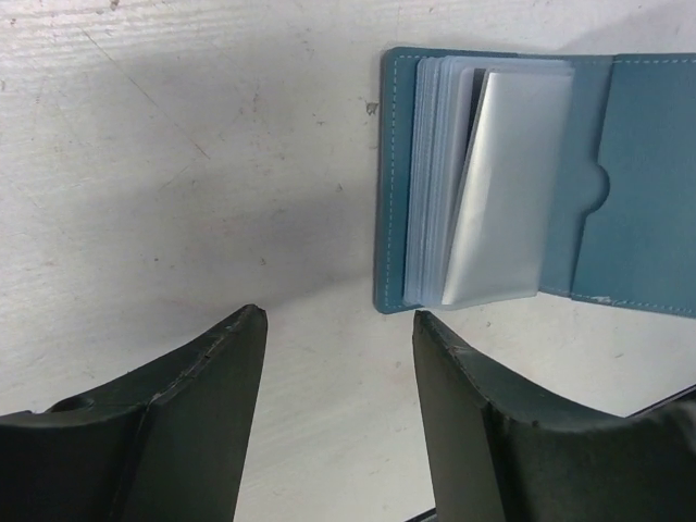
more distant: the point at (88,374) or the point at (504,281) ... The point at (504,281)
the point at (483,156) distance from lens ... 18cm
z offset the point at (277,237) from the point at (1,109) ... 4cm
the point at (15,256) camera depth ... 15cm
